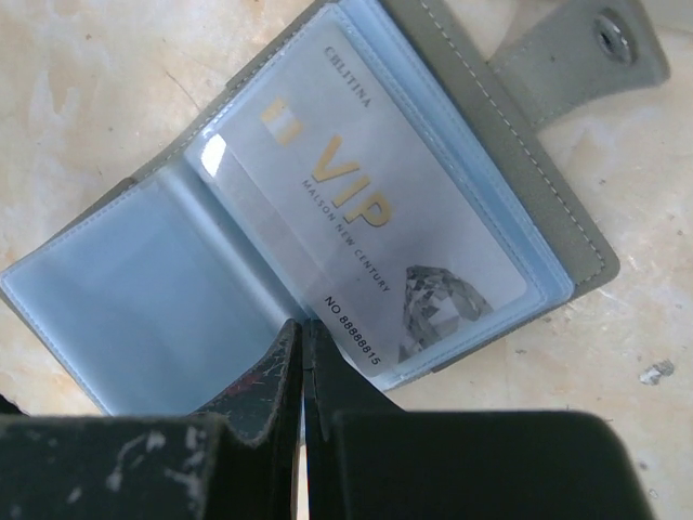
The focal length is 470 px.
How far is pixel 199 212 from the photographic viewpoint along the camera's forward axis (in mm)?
141

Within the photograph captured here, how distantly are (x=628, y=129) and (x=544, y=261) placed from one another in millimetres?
38

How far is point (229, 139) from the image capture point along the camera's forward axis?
134 millimetres

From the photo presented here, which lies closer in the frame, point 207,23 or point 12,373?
point 207,23

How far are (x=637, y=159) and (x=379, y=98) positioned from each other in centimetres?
6.6

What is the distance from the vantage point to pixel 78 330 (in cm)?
12.6

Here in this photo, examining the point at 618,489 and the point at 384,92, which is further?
the point at 384,92

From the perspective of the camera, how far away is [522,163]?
0.123m

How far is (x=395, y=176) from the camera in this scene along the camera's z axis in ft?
0.412

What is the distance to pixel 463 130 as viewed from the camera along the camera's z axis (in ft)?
0.393

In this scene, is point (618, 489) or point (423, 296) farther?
point (423, 296)

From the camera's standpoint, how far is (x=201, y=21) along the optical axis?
0.441 feet

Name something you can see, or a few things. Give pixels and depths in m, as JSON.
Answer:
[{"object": "grey card holder", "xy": [130, 294], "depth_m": 0.132}, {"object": "pale credit card", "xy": [368, 228], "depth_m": 0.130}]

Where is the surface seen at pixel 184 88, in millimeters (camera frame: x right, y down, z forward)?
(-50, -53, 141)

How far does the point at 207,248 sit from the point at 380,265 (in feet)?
0.174

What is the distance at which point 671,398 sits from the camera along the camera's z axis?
134 mm

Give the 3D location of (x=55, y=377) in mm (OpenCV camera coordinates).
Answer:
(-122, 49, 188)

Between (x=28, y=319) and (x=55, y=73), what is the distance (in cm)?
8.4
